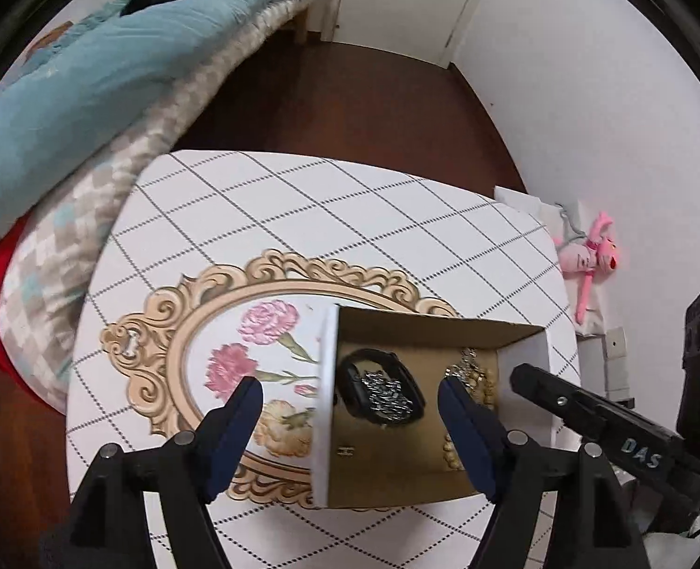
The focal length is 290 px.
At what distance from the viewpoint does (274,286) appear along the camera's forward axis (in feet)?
0.758

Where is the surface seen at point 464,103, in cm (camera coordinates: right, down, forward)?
(66.7, -107.8, 134.2)

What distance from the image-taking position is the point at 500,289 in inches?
10.95

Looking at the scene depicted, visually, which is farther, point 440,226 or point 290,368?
point 440,226

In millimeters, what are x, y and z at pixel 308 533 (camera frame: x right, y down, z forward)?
(-32, 187, 154)

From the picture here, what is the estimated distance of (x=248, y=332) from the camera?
21.2 centimetres

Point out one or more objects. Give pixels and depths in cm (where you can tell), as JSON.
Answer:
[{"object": "black band", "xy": [409, 382]}, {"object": "white cardboard box", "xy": [323, 406], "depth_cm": 13.7}, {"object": "blue duvet", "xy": [66, 79]}, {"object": "patterned table", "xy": [346, 209], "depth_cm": 27.7}, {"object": "silver chain", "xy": [384, 396]}]

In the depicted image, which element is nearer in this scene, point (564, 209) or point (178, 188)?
point (178, 188)

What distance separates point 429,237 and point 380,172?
96mm

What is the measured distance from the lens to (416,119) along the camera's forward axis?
3.676 feet

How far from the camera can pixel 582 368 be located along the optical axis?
623 millimetres

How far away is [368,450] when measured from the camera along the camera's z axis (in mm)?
191

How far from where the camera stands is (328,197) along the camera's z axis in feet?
0.915

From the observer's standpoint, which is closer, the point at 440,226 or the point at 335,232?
the point at 335,232

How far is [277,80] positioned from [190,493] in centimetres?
149.3

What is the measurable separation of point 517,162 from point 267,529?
1.369 metres

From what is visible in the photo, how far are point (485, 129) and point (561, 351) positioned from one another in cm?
139.2

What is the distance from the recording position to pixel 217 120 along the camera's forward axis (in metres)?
0.896
